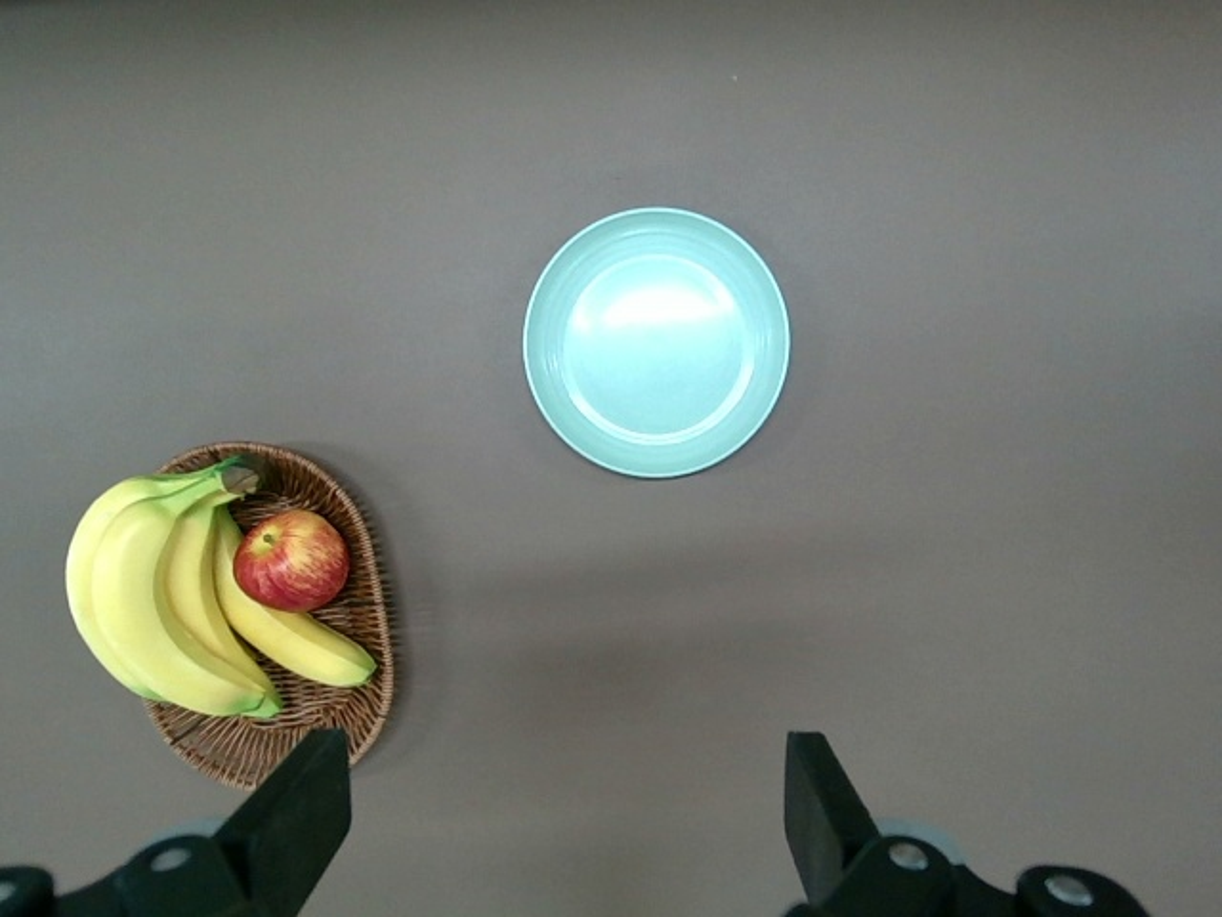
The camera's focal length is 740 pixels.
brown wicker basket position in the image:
[363, 633]
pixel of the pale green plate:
[655, 339]
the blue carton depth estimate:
can't see any blue carton
